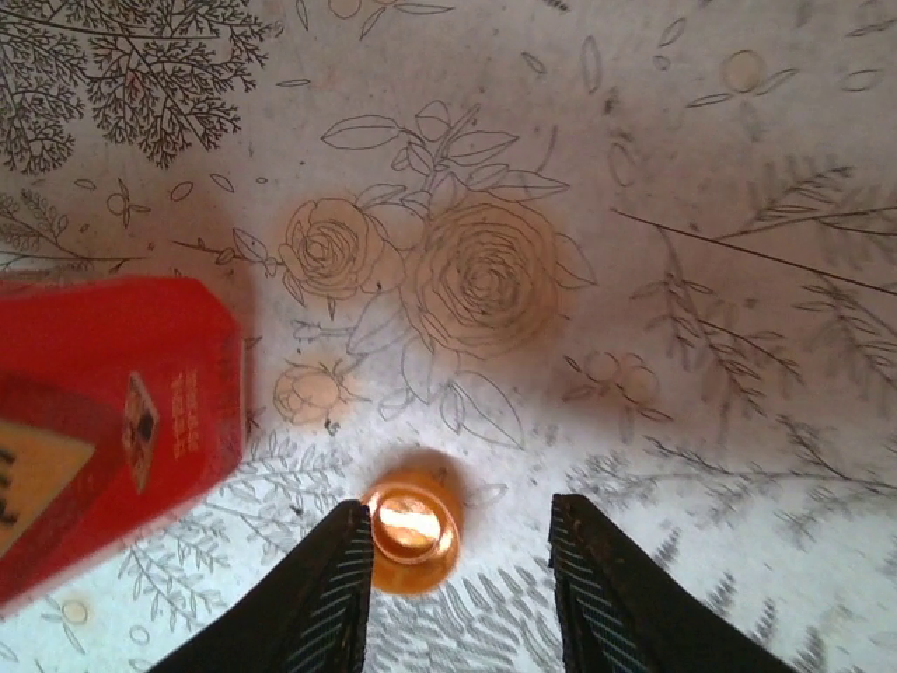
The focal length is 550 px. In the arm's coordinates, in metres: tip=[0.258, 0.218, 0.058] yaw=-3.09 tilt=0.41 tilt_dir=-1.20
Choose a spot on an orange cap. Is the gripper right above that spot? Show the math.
Orange cap: pixel (409, 530)
Where the gripper would land: (485, 446)
Error right in the picture ~ -0.020 m
Error up in the picture ~ -0.023 m
Picture right, in the arm's axes = (cos(yaw), sin(yaw)) = (cos(-3.09), sin(-3.09)) = (-0.999, -0.052)
Picture up, in the arm's axes = (-sin(yaw), cos(yaw)) = (0.052, -0.999)
Move = error right * picture right + error up * picture up = -0.020 * (-0.999, -0.052) + (-0.023) * (0.052, -0.999) = (0.019, 0.024) m
Goal = tip + move = (0.258, 0.218) + (0.019, 0.024) = (0.277, 0.242) m
Length of the move = sqrt(0.019**2 + 0.024**2) = 0.031 m
Lined up (within 0.02 m)? 0.031 >= 0.02, so no
